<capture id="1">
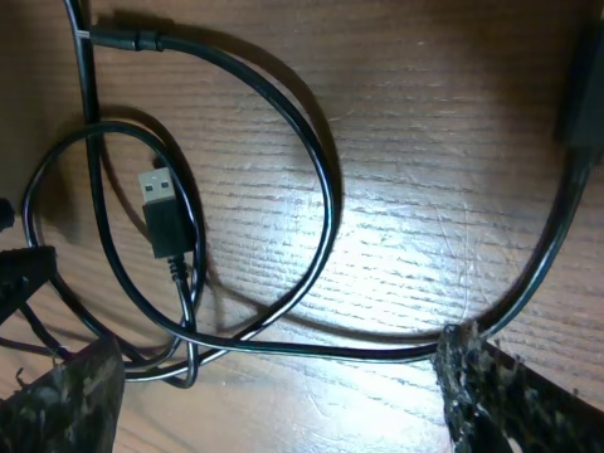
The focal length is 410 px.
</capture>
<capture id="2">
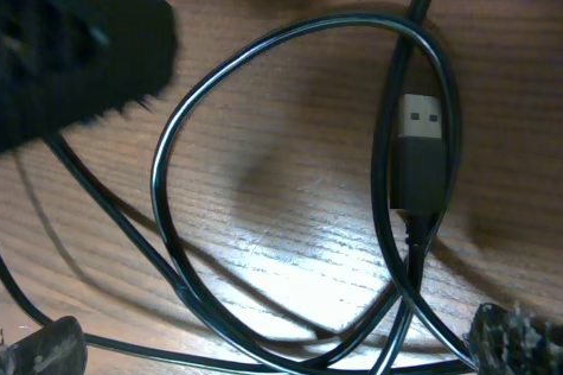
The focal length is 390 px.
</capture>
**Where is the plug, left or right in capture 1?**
Left

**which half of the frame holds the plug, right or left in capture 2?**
Right

